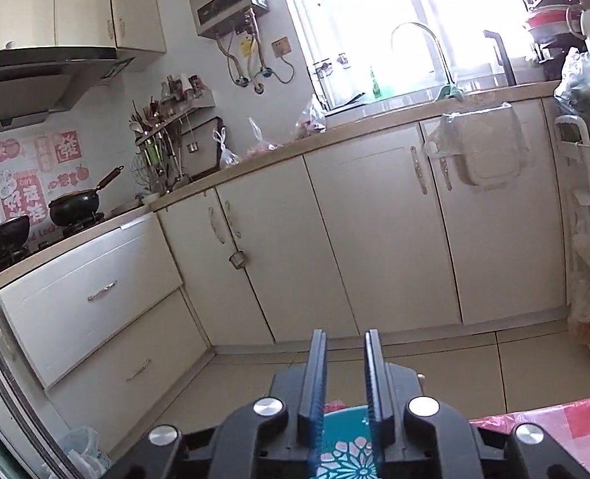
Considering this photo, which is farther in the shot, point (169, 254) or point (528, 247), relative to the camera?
point (169, 254)

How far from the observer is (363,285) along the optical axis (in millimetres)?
1116

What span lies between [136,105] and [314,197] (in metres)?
1.432

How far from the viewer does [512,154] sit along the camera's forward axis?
2.260 feet

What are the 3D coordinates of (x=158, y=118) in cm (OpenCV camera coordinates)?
(-78.5, -67.5, 173.3)

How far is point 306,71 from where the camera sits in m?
1.478

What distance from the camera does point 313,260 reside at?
1.161m

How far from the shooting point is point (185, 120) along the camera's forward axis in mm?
1708

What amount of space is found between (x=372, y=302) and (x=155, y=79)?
174.8 centimetres

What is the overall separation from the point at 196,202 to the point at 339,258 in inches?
23.07

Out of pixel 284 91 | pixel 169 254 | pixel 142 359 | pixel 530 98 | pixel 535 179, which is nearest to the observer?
pixel 530 98

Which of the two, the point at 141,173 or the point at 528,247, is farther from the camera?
the point at 141,173

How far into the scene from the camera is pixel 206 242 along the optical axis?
1.319 meters

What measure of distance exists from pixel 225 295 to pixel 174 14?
5.428ft

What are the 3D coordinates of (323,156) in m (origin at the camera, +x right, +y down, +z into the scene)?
(0.084, -0.257, 1.029)

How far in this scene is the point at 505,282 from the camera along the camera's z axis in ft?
2.958

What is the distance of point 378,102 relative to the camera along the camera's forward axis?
1428 mm

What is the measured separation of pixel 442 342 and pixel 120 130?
205.2 centimetres

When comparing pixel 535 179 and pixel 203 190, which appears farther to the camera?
pixel 203 190

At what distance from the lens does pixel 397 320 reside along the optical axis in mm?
1110

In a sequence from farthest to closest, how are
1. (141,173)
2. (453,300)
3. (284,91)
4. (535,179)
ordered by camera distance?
1. (141,173)
2. (284,91)
3. (453,300)
4. (535,179)

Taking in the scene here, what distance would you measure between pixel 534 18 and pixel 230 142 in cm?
148.4

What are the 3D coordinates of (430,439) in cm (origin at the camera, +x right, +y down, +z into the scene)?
(2.9, 4.5, 6.2)
